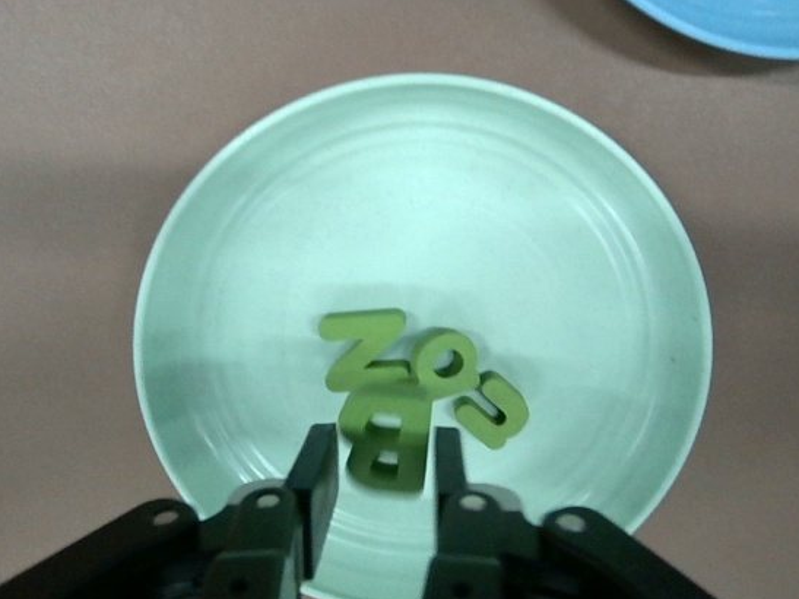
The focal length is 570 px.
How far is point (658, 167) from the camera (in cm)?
20.2
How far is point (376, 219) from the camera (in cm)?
20.3
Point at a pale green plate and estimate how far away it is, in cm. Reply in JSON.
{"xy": [240, 271], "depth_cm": 20.3}
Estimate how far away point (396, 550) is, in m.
0.226
